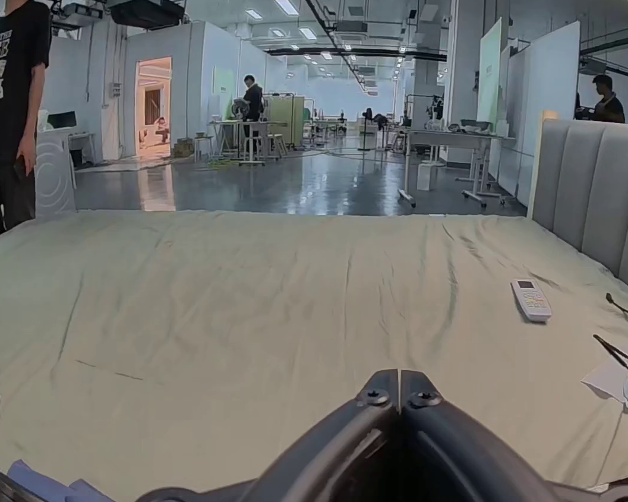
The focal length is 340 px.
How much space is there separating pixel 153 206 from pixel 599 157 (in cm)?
384.1

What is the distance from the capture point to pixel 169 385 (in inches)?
15.49

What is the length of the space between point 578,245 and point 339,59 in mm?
6989

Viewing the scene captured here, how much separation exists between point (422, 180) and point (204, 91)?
521.8cm

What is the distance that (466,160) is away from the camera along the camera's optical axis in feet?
17.07

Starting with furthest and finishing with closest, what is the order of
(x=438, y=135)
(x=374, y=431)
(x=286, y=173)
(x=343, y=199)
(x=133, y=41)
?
(x=133, y=41), (x=286, y=173), (x=343, y=199), (x=438, y=135), (x=374, y=431)

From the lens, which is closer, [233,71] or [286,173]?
[286,173]

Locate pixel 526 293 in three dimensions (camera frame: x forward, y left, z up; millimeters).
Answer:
(526, -382, -85)

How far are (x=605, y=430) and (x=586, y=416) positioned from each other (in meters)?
0.03

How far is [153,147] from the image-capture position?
7.04 m

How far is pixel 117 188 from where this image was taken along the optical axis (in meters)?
4.49

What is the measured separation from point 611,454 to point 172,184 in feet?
16.32

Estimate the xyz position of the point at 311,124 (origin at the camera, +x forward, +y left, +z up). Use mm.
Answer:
(6538, 123, 2530)

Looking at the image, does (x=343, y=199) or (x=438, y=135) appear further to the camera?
(x=343, y=199)

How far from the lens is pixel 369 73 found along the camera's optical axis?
20.841 feet

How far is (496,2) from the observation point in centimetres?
417.0

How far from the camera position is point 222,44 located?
649.5cm

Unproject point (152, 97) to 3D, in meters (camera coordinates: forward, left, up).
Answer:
(6.743, 3.851, 3.295)

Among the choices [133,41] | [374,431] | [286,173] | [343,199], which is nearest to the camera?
[374,431]

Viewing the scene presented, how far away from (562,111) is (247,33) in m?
7.13

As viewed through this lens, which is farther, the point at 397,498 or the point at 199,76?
the point at 199,76

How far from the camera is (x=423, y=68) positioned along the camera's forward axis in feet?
19.52

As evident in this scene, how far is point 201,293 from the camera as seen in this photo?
0.61 m
